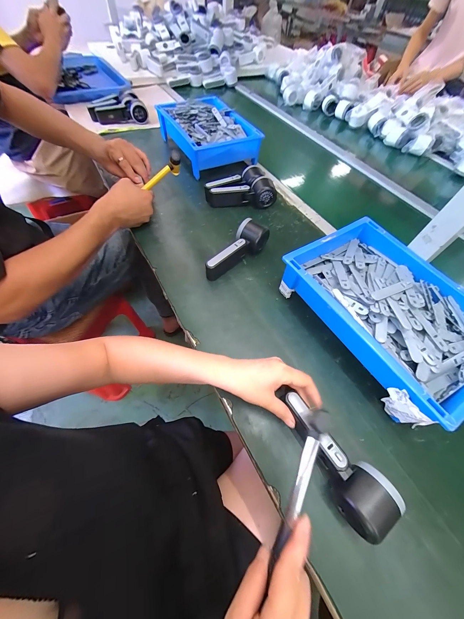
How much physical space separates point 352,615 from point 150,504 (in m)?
0.240

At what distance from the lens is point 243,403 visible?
0.333 meters

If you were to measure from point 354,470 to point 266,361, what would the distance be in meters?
0.162

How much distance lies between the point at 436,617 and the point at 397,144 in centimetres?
117.3

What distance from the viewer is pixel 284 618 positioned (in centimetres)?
16.7

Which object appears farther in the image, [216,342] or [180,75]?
[180,75]

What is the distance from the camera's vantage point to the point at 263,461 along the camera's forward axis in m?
0.296

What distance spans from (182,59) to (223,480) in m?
1.531

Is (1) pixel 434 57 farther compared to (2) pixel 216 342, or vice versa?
(1) pixel 434 57

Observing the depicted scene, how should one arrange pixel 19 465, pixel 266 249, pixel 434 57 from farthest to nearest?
pixel 434 57
pixel 266 249
pixel 19 465

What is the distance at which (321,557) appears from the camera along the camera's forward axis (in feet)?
0.837

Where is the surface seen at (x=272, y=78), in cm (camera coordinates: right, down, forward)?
(20.1, -114.5, 111.2)

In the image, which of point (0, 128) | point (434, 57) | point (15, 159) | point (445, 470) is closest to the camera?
point (445, 470)

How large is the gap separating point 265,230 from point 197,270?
163 mm

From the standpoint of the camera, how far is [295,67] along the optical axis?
1.117 m

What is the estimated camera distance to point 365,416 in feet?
1.107

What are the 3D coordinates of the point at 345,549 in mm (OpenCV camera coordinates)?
(131, 277, 258)

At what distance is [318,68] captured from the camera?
3.293ft

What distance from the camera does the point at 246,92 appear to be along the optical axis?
108.4 centimetres

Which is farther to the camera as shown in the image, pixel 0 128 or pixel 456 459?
pixel 0 128

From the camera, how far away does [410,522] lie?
10.76 inches

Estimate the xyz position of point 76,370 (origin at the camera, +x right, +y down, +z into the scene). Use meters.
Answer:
(-0.191, 0.075, 0.275)

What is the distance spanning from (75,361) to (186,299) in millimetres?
200
